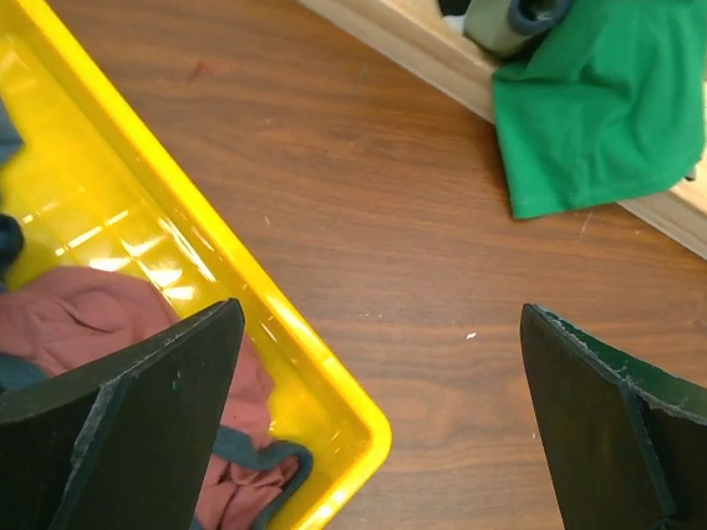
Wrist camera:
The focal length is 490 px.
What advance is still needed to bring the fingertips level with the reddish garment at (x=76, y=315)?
6.7 cm
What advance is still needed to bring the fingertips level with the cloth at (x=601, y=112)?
25.5 cm
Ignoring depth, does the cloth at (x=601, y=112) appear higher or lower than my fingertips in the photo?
higher
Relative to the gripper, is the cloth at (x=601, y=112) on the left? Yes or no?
no
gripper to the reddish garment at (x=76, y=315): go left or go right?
left
